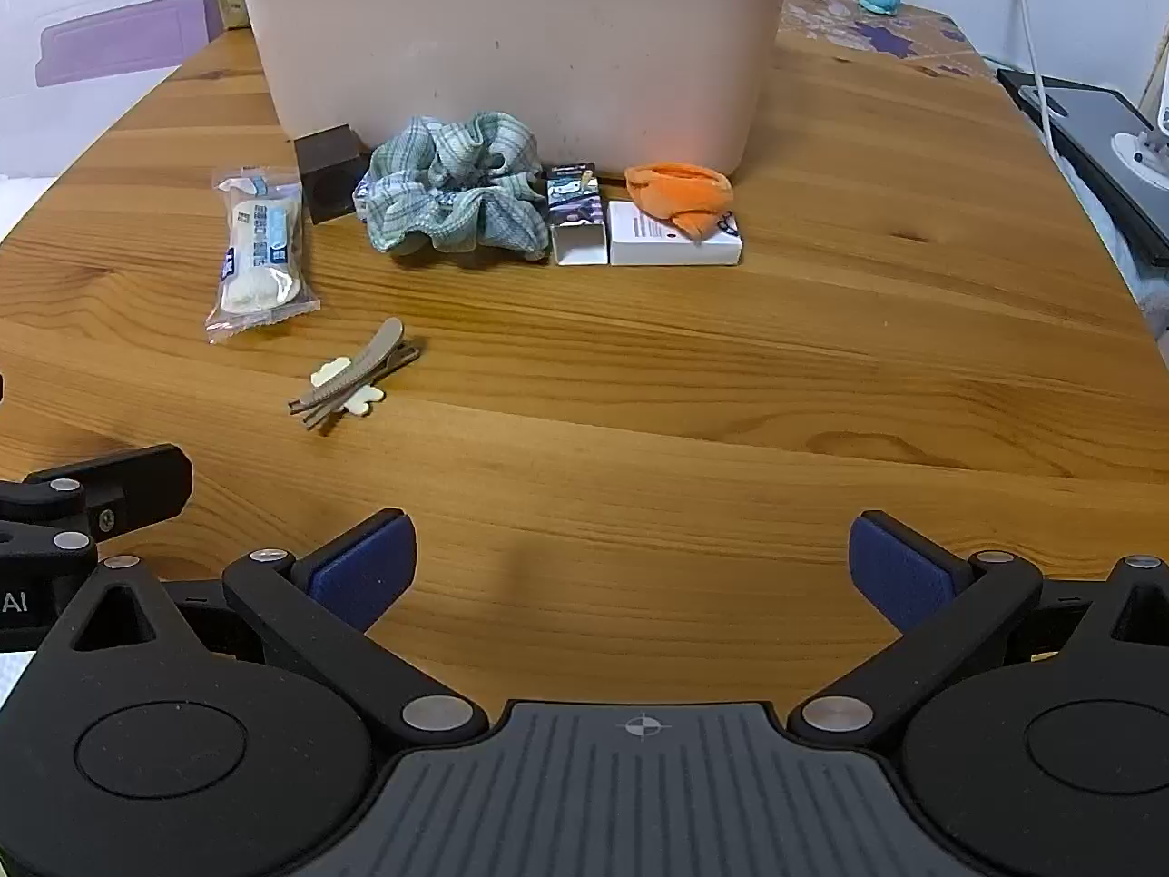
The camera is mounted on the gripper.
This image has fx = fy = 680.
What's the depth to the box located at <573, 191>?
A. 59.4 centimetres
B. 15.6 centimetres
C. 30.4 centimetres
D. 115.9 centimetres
C
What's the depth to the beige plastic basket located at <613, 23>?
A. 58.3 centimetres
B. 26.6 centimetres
B
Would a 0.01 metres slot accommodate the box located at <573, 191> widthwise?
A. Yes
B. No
B
